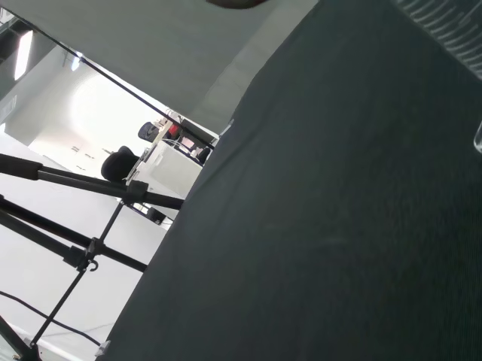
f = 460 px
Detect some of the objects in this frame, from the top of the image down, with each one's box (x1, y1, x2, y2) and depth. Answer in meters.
1. black office chair: [138, 122, 159, 143], 7.291 m
2. white desk: [127, 134, 203, 220], 2.774 m
3. black office chair: [101, 146, 139, 184], 3.254 m
4. black metal tripod: [0, 154, 184, 361], 0.939 m

